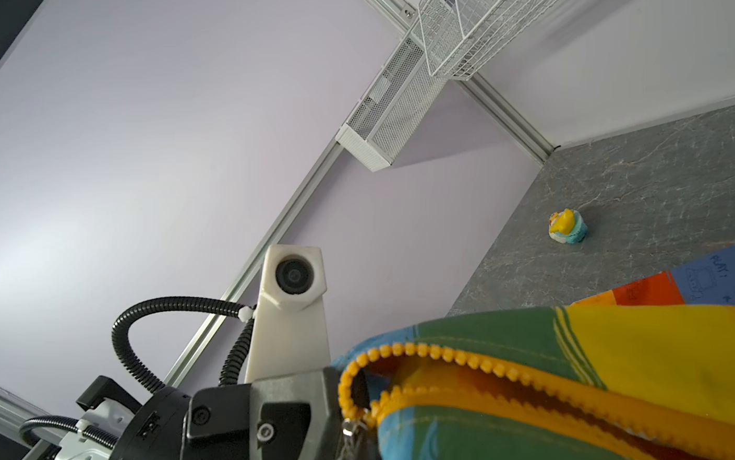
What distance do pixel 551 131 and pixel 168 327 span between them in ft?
2.850

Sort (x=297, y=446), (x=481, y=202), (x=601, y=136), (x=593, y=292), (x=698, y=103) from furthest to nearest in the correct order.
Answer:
(x=481, y=202) → (x=601, y=136) → (x=698, y=103) → (x=593, y=292) → (x=297, y=446)

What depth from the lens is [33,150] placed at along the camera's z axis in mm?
659

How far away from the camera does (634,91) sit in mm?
549

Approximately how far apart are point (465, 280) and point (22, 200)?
854 mm

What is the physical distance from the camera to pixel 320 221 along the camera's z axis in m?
0.727

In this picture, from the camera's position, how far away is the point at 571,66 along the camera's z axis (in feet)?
1.954

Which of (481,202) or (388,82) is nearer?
(388,82)

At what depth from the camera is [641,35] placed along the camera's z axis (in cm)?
48.0

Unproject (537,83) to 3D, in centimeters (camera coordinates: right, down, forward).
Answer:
(32.6, -26.2, 67.7)

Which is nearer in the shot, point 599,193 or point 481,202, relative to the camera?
point 599,193

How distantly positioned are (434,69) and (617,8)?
249 mm

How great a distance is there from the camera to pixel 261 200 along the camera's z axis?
2.341ft

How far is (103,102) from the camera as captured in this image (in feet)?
2.219

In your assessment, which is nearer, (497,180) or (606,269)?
(606,269)

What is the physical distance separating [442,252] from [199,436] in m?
0.657

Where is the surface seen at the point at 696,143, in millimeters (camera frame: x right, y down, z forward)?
(417, -101, 435)

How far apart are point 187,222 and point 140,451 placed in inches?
21.68

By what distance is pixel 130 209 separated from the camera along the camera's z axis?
68.0 cm

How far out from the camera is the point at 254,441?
13.9 cm

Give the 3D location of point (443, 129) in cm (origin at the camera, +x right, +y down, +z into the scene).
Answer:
(16.6, -20.3, 77.0)

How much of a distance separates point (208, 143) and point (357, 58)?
0.338m

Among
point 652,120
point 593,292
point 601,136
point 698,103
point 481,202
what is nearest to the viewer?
point 593,292
